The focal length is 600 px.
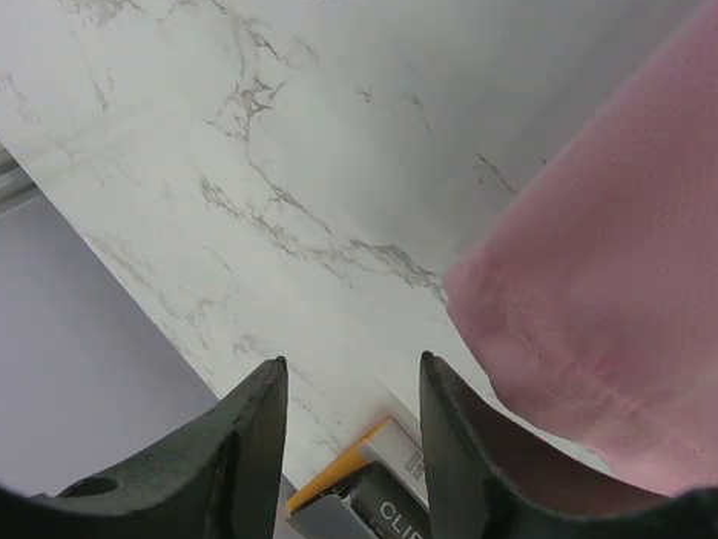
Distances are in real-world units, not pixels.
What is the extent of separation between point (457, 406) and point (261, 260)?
5.52 inches

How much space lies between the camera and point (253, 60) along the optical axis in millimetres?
167

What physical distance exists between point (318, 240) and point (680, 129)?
12.1cm

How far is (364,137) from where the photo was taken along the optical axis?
0.152 metres

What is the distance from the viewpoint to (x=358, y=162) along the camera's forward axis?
159 mm

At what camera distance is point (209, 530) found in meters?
0.070

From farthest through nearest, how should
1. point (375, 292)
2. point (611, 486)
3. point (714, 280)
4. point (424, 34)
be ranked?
point (375, 292), point (424, 34), point (714, 280), point (611, 486)

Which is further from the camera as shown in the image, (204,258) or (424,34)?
(204,258)

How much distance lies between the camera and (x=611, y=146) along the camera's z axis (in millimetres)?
100

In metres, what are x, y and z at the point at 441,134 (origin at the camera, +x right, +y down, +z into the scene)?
(0.018, -0.030, 0.134)

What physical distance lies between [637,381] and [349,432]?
0.539ft

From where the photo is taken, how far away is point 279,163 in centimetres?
18.6

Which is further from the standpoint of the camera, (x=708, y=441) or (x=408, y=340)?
(x=408, y=340)

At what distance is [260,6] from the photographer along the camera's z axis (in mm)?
153

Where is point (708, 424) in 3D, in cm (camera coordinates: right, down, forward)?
(6.7, 3.0, 11.4)

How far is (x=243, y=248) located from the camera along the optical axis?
23.8cm

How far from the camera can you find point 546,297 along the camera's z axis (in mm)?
125

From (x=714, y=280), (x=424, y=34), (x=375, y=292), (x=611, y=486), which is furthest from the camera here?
(x=375, y=292)

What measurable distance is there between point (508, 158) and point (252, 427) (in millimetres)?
73

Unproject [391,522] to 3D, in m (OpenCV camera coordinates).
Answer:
(0.011, 0.085, 0.198)

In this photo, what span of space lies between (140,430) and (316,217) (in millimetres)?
302

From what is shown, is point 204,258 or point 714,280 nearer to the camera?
point 714,280

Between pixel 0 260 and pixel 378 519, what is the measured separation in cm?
38.4
